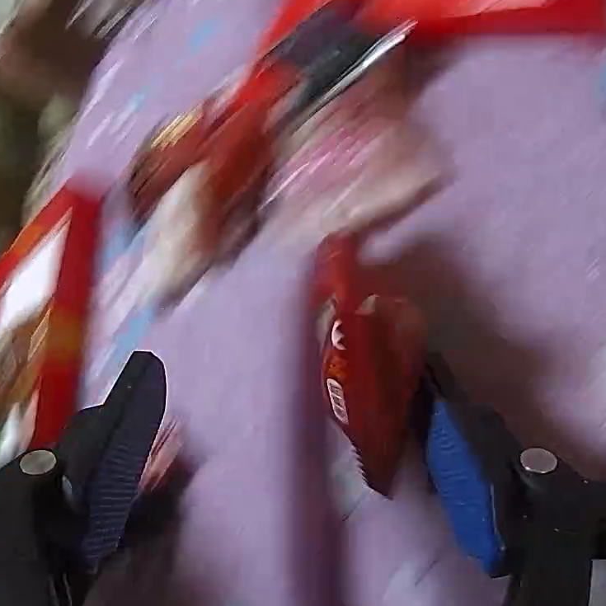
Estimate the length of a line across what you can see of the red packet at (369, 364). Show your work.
True size ≈ 2.2 cm
Edge pixels: (320, 370), (420, 359)
Size in the image = √((420 - 320)² + (370 - 359)²) = 101 px
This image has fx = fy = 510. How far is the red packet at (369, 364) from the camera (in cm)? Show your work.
Depth = focal length × true size / size in the image = 510 × 2.2 / 101 = 11.1 cm
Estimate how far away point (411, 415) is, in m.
0.104
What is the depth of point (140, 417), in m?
0.096
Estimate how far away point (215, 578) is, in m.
0.157
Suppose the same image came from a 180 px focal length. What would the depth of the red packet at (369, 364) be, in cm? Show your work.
Depth = focal length × true size / size in the image = 180 × 2.2 / 101 = 3.9 cm
